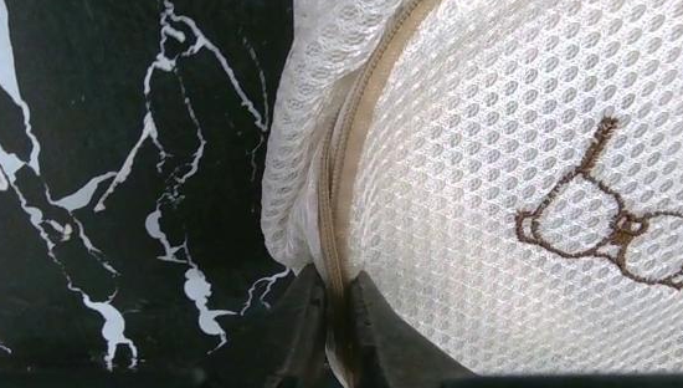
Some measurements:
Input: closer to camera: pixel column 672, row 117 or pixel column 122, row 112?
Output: pixel column 672, row 117
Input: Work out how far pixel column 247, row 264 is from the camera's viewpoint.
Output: 17.6 centimetres
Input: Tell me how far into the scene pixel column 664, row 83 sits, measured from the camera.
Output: 12.4 centimetres
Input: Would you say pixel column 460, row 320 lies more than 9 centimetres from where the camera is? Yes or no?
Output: yes
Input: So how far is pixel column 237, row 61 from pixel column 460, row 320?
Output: 9.3 centimetres
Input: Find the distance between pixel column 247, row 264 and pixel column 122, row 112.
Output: 6.1 centimetres
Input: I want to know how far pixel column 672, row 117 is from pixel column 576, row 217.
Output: 3.2 centimetres
